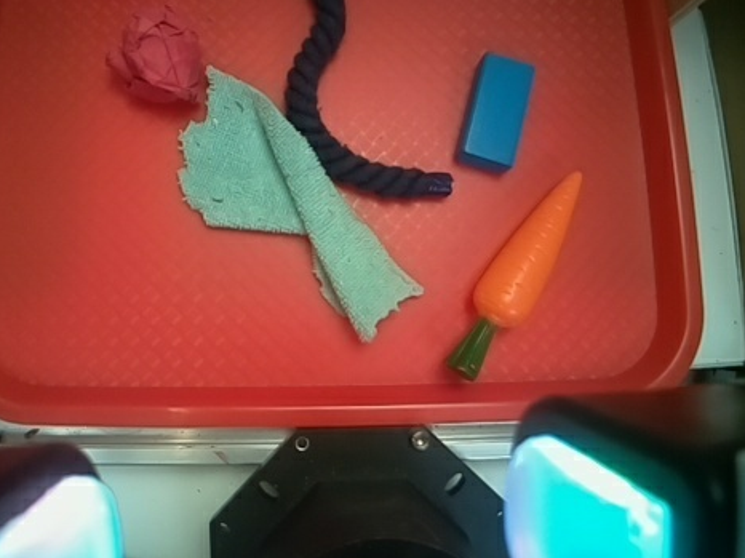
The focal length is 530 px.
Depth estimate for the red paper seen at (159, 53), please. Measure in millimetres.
It's about 261 millimetres away.
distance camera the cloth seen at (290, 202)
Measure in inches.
The camera is 10.9 inches from the cloth seen at (290, 202).
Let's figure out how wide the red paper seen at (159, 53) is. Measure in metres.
Just about 0.050 metres.
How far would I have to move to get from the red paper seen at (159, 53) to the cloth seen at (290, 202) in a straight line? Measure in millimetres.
The distance is about 99 millimetres.
